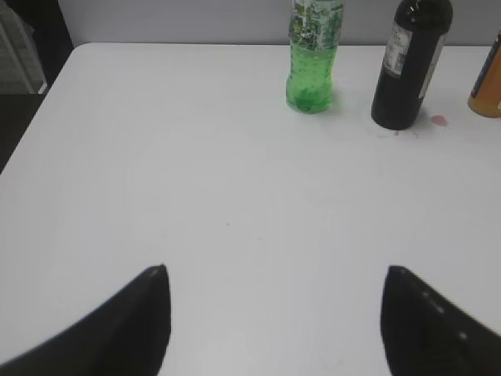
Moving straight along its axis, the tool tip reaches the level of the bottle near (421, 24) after 15 inches.
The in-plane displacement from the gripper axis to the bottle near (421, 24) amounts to 6 inches to the right and 3 inches up.
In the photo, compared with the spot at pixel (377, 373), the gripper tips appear higher.
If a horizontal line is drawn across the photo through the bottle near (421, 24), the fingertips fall below it.
